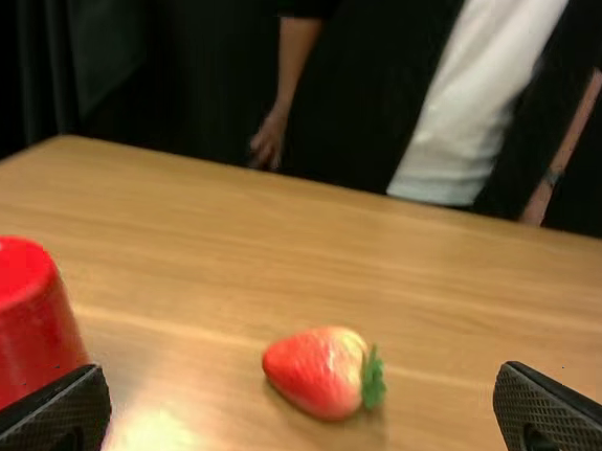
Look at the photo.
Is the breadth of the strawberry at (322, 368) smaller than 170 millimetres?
yep
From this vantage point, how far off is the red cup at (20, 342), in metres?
0.168
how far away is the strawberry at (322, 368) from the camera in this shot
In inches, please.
10.0
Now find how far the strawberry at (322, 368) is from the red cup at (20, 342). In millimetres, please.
160
